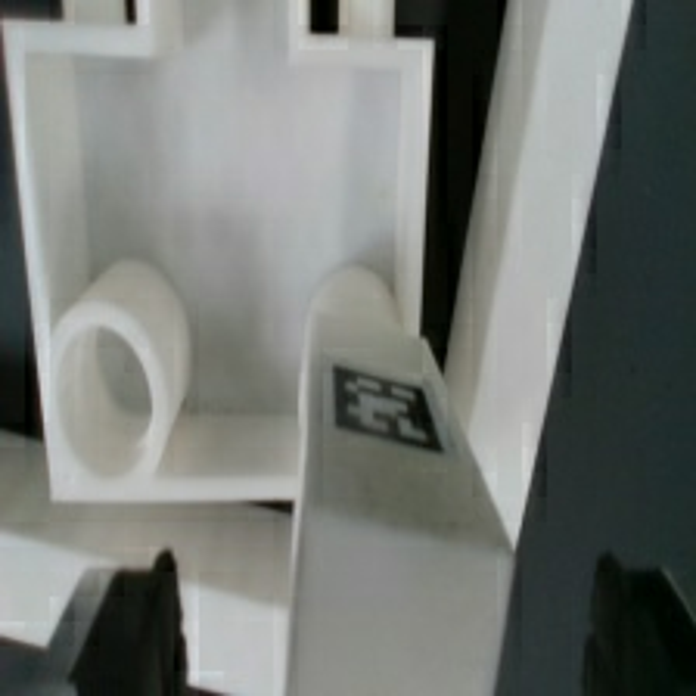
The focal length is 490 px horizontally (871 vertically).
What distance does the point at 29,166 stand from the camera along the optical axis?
4.70 inches

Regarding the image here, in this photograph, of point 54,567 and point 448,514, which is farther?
point 54,567

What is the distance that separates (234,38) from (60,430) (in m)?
0.078

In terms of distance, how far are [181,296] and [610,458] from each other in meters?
0.152

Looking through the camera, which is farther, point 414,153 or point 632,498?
point 632,498

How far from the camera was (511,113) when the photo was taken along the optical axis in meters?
0.134

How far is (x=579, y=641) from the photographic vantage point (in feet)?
0.634

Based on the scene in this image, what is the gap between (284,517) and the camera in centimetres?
16.9

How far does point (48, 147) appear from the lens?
12.6cm

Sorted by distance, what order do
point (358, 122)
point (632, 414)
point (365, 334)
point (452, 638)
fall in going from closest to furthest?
1. point (452, 638)
2. point (365, 334)
3. point (358, 122)
4. point (632, 414)

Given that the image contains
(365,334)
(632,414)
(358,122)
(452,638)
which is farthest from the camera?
(632,414)

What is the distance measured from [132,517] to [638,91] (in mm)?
174

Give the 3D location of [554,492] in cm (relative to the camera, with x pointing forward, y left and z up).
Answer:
(18.0, -7.4, -3.1)

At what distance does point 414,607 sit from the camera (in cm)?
7.0

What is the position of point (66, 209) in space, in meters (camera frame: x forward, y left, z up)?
(0.135, 0.078, 0.020)

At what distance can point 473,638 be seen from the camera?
0.234ft

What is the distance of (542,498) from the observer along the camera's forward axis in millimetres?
180

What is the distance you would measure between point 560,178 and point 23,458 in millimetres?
167

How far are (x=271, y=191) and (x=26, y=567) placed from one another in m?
0.093

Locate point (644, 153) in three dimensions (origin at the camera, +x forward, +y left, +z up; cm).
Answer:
(15.8, -9.4, 3.4)

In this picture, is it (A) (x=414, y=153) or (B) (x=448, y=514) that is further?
(A) (x=414, y=153)

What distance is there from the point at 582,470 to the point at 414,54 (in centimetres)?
10.9

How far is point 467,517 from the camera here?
2.88 inches
